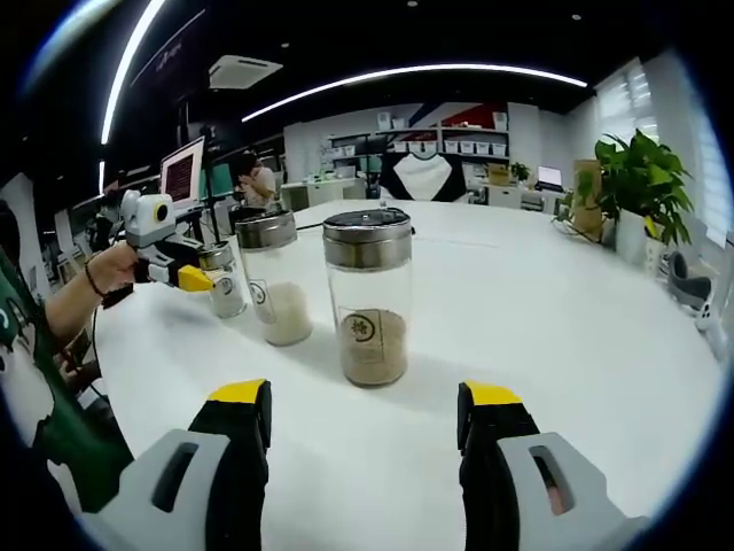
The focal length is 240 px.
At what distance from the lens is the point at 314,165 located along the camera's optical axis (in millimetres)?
5553

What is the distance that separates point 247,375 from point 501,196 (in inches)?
112.52

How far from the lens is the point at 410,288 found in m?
0.15

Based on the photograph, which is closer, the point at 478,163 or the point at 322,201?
the point at 322,201

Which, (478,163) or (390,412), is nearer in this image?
(390,412)

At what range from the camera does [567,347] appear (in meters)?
0.17

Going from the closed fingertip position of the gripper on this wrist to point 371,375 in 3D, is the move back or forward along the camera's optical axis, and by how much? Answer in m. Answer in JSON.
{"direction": "forward", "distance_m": 0.036}

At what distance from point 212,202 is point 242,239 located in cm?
185.7

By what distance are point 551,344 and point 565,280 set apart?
0.19 metres

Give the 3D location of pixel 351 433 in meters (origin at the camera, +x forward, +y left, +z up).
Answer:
(0.135, 0.009, -0.104)

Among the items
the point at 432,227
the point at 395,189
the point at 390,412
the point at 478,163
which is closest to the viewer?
the point at 390,412

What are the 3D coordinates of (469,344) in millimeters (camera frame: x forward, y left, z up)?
(205, -97, -65)

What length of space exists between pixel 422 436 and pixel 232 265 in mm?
260

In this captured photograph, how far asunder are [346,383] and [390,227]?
12.5 centimetres

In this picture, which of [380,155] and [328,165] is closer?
[380,155]

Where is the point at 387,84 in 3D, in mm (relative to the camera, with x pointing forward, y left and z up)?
(3824, -444, 3904)

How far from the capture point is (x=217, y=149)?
149.7cm

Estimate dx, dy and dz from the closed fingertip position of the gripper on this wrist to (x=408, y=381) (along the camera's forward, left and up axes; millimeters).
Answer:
(47, -23, -28)

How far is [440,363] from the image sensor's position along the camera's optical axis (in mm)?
189

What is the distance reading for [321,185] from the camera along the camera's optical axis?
330.3cm

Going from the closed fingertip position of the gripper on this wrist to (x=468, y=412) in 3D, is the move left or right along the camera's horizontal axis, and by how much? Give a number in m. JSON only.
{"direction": "right", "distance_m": 0.030}

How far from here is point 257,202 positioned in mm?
2146

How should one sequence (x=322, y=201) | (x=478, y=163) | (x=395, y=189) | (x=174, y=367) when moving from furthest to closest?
1. (x=478, y=163)
2. (x=322, y=201)
3. (x=395, y=189)
4. (x=174, y=367)

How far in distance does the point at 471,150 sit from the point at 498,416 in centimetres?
493.1

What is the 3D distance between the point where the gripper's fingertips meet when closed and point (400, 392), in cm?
5.2

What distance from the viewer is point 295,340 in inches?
8.68

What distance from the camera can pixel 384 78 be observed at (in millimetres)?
3575
